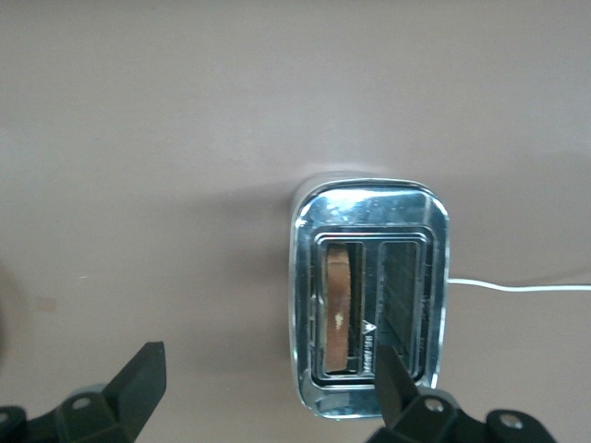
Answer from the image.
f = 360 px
Let me know the depth of pixel x=24, y=262. Reply in plain English. -> I'd estimate 520 mm.
Work out how far pixel x=391, y=319 is from the camera's viewpoint. Reply in plain English. -> Roughly 416 mm.
please estimate depth for pixel x=507, y=31
Reply in plain English. -> 485 mm, roughly.
Could you estimate how far pixel x=449, y=157 is from the camera? Reply in plain English. -> The depth is 511 mm.
how far between pixel x=507, y=31 and pixel x=223, y=398
Reply in plain English. -> Best guess: 680 mm.
Quick sanity check: pixel x=223, y=398 more than 300 mm out from the camera? Write 1 for yes and 0 for no. -> 1
Could you tell me how far apart pixel x=338, y=94 and pixel x=447, y=356 really are? Reply in plain English. -> 435 mm or so.
